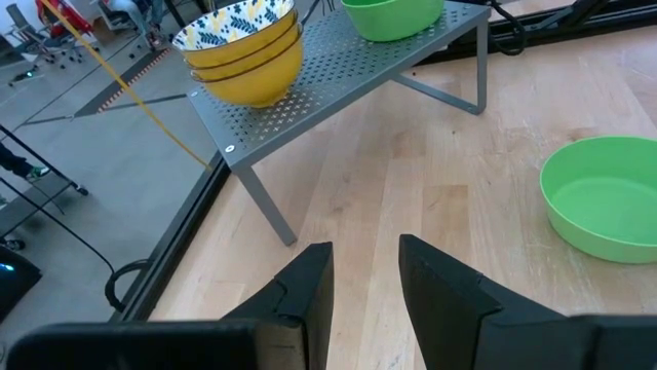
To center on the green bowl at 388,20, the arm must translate right.
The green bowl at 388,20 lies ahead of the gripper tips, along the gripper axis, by 27.1 centimetres.
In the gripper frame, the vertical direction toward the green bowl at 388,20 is up.
